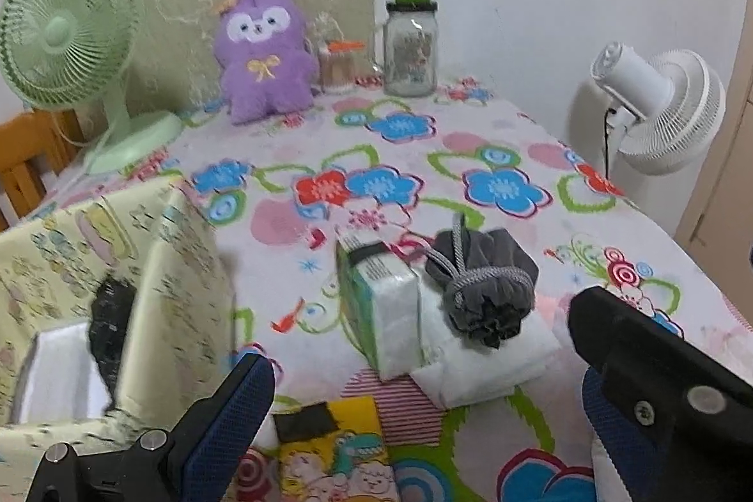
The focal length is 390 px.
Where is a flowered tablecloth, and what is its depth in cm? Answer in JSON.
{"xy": [486, 146], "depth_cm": 42.6}
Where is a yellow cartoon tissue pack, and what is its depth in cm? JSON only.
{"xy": [339, 479], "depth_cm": 14.1}
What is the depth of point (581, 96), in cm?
80.3
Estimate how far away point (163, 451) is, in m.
0.061
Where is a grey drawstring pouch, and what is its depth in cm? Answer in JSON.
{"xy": [483, 288], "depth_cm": 17.9}
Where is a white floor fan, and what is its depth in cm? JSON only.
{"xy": [665, 108], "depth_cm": 62.2}
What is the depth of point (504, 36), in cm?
66.3
